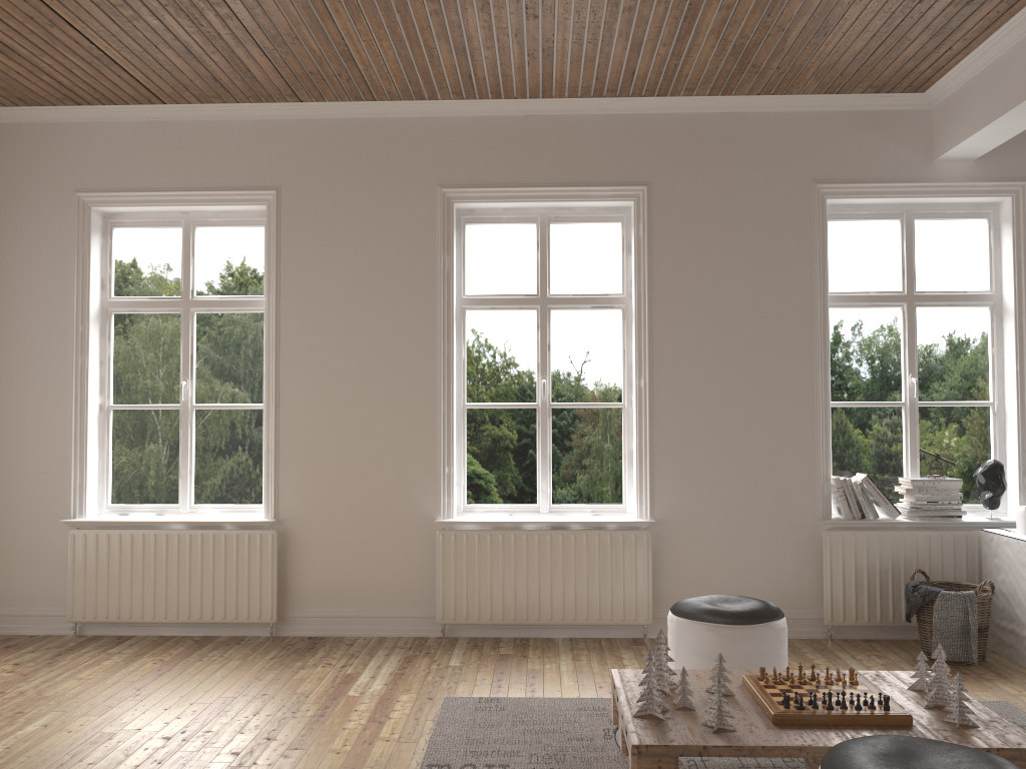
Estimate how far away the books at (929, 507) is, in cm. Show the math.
Opposite edges: (895, 505), (962, 505)
Real size ~ 38.5 cm
Size in pixels = 962 - 895 = 67 px
Focal length ~ 890 px
Distance = focal length * real size / size in pixels = 890 * 38.5 / 67 = 511.4 cm
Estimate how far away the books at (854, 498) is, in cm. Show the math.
Opposite edges: (845, 477), (861, 519)
Real size ~ 25.6 cm
Size in pixels = sqrt((861 - 845)**2 + (519 - 477)**2) = 45 px
Distance = focal length * real size / size in pixels = 890 * 25.6 / 45 = 506.3 cm
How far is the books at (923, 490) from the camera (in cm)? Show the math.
Opposite edges: (894, 489), (959, 491)
Real size ~ 37.5 cm
Size in pixels = sqrt((959 - 894)**2 + (491 - 489)**2) = 65 px
Distance = focal length * real size / size in pixels = 890 * 37.5 / 65 = 513.5 cm
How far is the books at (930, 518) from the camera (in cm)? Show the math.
Opposite edges: (904, 518), (961, 517)
Real size ~ 32.5 cm
Size in pixels = sqrt((961 - 904)**2 + (518 - 517)**2) = 57 px
Distance = focal length * real size / size in pixels = 890 * 32.5 / 57 = 507.5 cm
